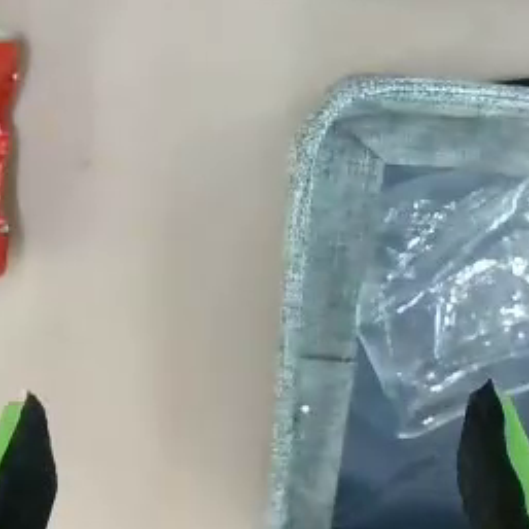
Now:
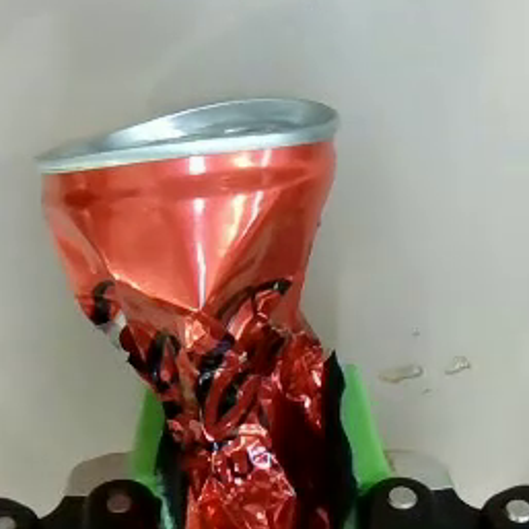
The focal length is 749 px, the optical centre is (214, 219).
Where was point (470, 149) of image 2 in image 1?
[102, 55]
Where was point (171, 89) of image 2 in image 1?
out of view
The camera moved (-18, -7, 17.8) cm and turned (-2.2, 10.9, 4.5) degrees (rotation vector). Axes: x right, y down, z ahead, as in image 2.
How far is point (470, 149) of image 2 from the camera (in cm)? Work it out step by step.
Same point in image 1: (102, 55)
Lens distortion: too large to triangulate
Depth by eye ≈ 15.4 cm
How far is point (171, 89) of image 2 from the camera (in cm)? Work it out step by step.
Same point in image 1: out of view, so can't triangulate
Depth by eye ≈ 14.9 cm
